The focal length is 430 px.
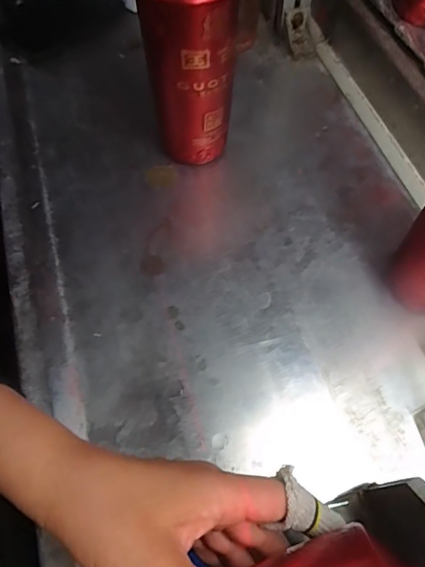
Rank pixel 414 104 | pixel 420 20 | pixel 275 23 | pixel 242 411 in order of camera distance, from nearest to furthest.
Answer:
pixel 242 411, pixel 414 104, pixel 420 20, pixel 275 23

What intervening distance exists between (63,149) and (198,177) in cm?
15.8

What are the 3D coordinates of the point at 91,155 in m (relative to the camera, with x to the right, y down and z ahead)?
(-0.139, -0.149, 0.504)

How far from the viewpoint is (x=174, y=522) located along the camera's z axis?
20.2 cm

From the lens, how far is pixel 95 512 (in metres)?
0.196

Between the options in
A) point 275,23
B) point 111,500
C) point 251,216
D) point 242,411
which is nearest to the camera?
point 111,500

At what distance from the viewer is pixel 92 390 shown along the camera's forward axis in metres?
0.360

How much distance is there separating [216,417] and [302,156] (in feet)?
1.047

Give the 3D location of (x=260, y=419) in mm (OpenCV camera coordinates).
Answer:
(39, 111, 349)

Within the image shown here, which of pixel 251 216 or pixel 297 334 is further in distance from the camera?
pixel 251 216

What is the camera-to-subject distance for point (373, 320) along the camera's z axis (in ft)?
1.292

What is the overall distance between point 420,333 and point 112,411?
281mm

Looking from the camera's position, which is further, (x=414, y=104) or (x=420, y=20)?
(x=420, y=20)

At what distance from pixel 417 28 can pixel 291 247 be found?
402 mm

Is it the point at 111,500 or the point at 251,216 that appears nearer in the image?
the point at 111,500

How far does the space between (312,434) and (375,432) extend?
0.052 meters

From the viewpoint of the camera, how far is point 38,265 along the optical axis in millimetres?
412

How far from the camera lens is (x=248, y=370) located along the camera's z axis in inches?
14.49

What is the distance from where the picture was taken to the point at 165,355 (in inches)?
14.72

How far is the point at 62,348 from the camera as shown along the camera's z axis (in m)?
0.374

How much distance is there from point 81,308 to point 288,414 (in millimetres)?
205

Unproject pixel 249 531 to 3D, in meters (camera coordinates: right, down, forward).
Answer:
(0.021, 0.141, 0.243)

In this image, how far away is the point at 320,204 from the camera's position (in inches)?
18.37
